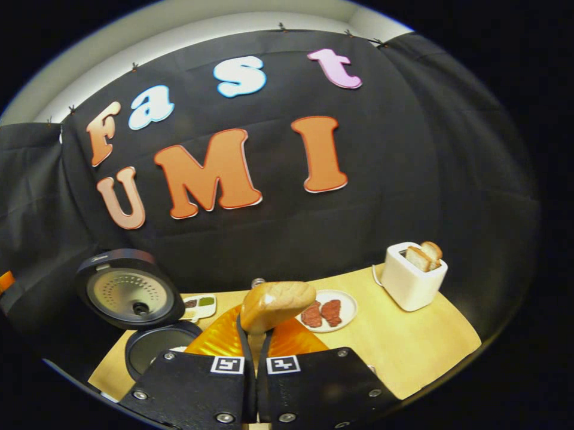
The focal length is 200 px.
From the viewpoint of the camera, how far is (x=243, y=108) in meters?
0.562

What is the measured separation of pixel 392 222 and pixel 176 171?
876 mm

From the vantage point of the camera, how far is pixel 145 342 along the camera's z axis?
258 millimetres

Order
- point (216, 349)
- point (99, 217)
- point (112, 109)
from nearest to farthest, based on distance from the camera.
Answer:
point (216, 349) < point (112, 109) < point (99, 217)

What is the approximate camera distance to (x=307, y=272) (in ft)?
2.491

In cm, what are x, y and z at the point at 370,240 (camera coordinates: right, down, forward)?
(34.6, 11.6, 72.9)

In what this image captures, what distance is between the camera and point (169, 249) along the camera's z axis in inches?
28.04

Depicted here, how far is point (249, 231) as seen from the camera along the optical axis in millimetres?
698

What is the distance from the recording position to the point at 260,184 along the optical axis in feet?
2.132

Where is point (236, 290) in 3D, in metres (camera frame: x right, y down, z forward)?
(-0.216, 0.388, 0.781)

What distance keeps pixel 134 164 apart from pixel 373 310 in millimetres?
1073

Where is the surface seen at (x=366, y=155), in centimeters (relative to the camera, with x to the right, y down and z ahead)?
(29.8, -24.3, 63.1)

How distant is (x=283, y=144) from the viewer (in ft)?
2.007

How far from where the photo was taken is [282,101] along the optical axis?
563 millimetres

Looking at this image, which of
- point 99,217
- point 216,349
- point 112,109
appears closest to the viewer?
point 216,349

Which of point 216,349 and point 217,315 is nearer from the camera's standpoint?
point 216,349

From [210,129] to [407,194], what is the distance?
80.5 centimetres

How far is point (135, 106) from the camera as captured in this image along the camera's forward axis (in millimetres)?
497

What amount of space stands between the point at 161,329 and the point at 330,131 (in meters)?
0.839

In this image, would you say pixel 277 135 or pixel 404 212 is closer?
pixel 277 135

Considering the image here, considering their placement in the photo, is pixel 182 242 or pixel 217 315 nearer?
pixel 217 315

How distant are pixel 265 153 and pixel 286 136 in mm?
102

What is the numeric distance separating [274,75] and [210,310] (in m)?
1.026
